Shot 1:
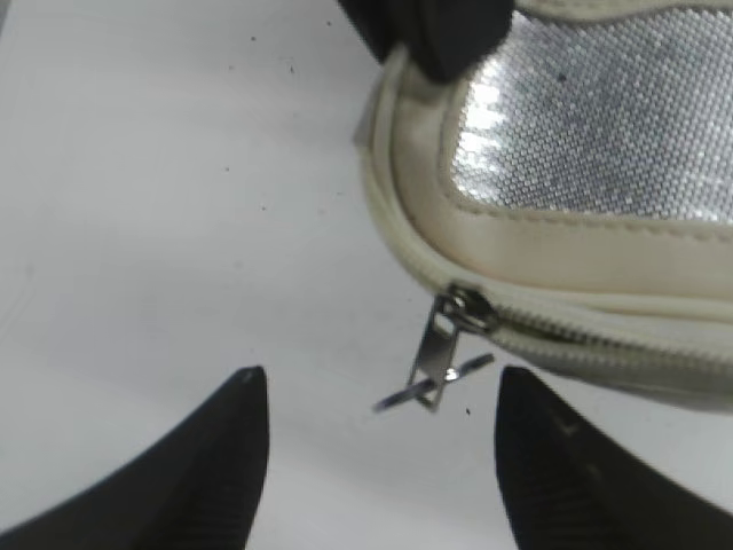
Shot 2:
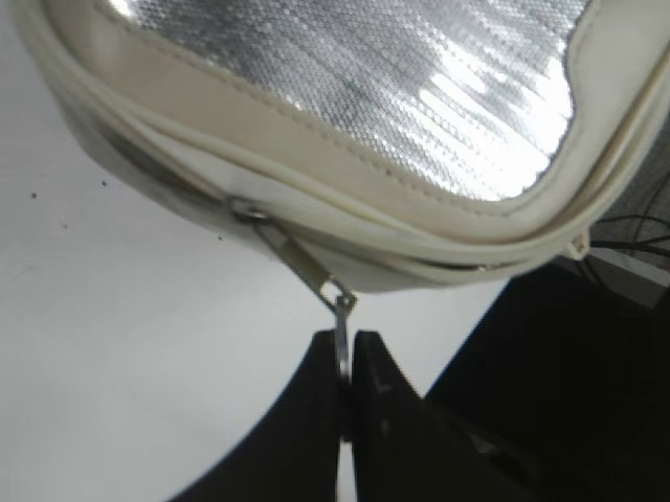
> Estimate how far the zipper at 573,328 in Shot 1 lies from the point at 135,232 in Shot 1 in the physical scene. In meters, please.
About 0.29 metres.
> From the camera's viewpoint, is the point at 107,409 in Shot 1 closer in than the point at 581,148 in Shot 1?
No.
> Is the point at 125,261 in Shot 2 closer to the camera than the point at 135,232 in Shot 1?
Yes.
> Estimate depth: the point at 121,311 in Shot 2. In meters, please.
About 0.25 metres.
